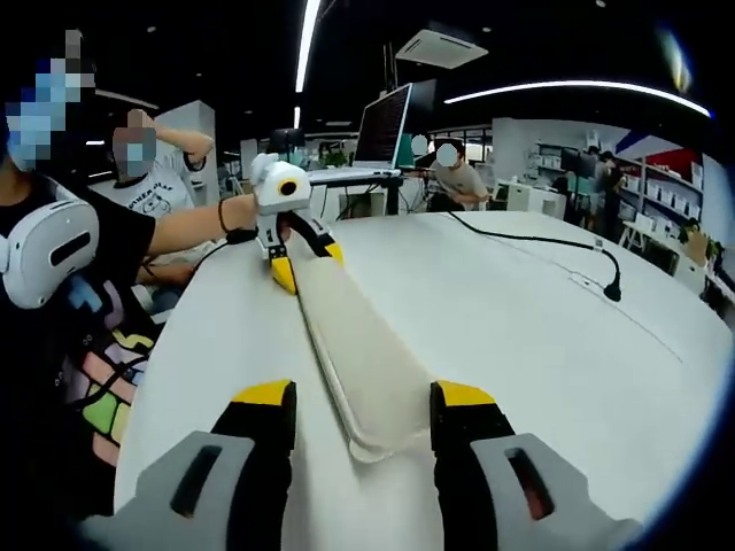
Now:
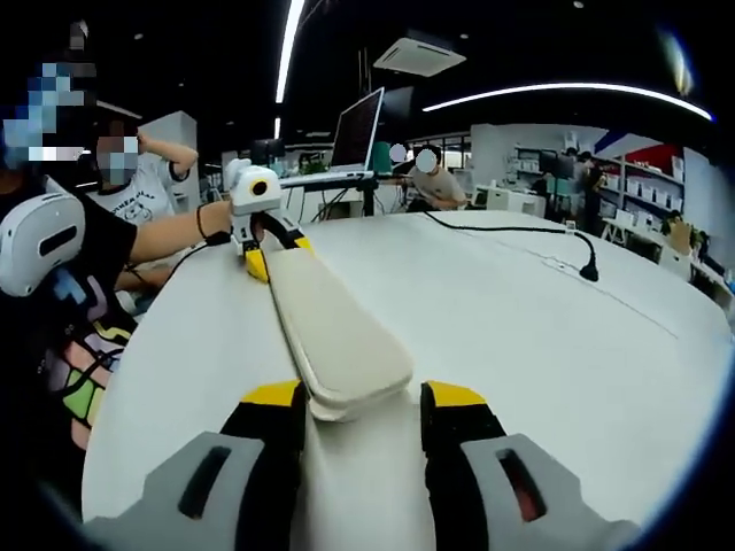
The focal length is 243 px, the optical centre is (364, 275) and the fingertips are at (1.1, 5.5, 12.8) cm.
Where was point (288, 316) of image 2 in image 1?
[317, 329]
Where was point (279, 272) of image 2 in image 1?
[308, 284]
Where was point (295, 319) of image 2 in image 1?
[323, 332]
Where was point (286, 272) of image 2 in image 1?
[316, 284]
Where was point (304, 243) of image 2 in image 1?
[335, 252]
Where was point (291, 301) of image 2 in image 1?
[319, 313]
